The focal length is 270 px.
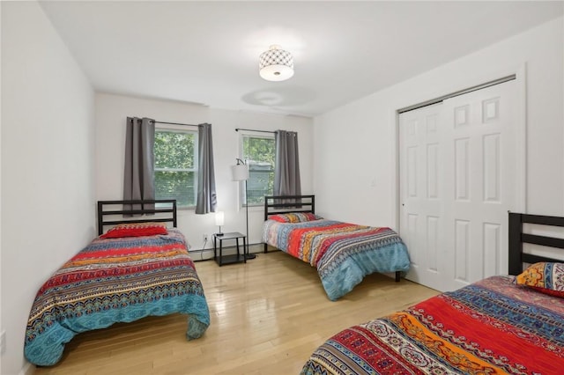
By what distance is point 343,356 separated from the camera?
3.59 feet

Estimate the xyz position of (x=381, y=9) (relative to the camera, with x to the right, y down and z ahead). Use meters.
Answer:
(0.73, -1.31, 1.97)

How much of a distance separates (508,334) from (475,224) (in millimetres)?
1670

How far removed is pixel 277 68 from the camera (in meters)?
2.40

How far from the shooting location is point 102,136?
12.3 feet

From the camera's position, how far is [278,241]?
4.11 meters

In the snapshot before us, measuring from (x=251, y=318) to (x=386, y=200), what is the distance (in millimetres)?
2299

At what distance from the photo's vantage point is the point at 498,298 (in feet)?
5.36

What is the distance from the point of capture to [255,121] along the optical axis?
475cm

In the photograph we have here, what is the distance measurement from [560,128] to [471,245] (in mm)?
1249

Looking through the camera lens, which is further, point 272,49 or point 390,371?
point 272,49

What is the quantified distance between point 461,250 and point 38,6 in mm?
4193

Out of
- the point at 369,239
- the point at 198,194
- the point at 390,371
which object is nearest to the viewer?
the point at 390,371

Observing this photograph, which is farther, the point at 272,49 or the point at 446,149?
the point at 446,149

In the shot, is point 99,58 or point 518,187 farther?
point 99,58

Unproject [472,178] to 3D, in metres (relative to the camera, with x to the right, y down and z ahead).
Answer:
(1.92, -0.09, 2.69)

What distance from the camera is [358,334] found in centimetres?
124

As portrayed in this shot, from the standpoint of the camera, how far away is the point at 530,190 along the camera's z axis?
224cm

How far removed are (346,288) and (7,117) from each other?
2.94 meters

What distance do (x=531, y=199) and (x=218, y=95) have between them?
369 centimetres

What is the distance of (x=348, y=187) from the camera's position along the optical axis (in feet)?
14.2

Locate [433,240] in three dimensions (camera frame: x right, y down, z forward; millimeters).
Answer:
(1755, 619, 3100)

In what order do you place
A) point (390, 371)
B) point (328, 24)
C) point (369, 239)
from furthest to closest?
point (369, 239) → point (328, 24) → point (390, 371)
